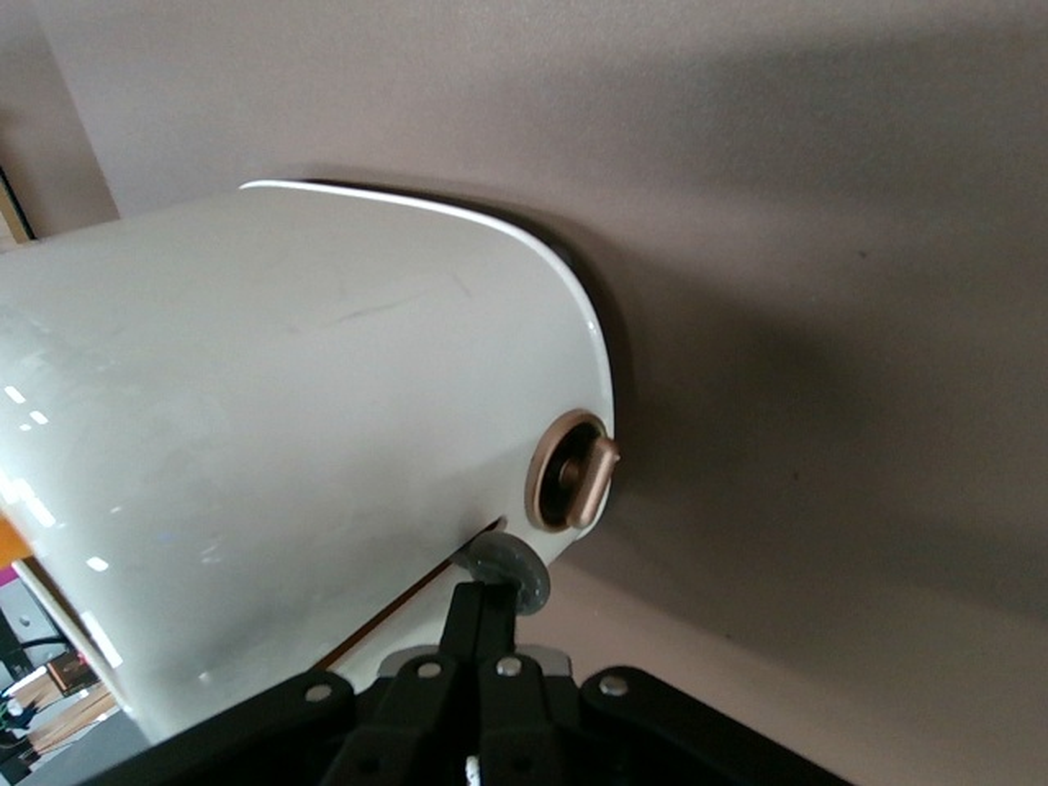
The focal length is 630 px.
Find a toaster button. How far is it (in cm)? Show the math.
Position in the image: (506, 567)
Endpoints: (472, 540), (547, 598)
Span in pixels = √((547 - 472)² + (598 - 540)²) = 95 px
Actual span ≈ 2.4 cm
Depth = focal length · actual span / span in pixels = 630 · 2.4 / 95 = 15.9 cm
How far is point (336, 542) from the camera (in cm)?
13.7
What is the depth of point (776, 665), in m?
0.233
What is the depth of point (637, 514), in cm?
24.6
